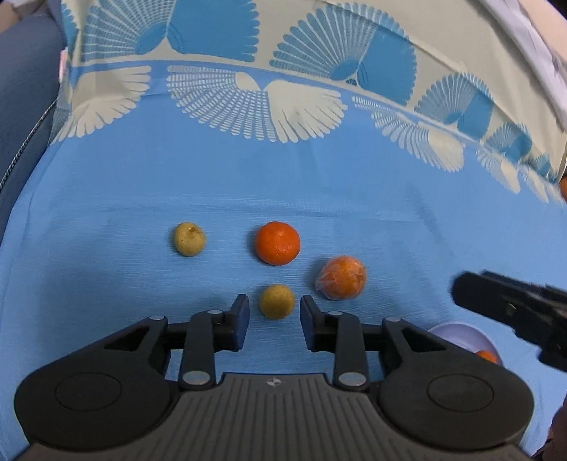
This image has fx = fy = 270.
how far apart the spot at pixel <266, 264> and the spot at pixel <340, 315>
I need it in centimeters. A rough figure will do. 13 centimeters or so.
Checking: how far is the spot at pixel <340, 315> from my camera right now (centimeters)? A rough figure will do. It's 10 centimeters away.
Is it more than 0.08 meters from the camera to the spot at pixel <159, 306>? Yep.
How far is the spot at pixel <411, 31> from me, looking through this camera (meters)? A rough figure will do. The depth is 0.33 meters.
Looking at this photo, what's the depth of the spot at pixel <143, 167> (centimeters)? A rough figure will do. The spot at pixel <143, 167> sits about 24 centimeters away.
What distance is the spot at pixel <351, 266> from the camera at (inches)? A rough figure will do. 8 inches.
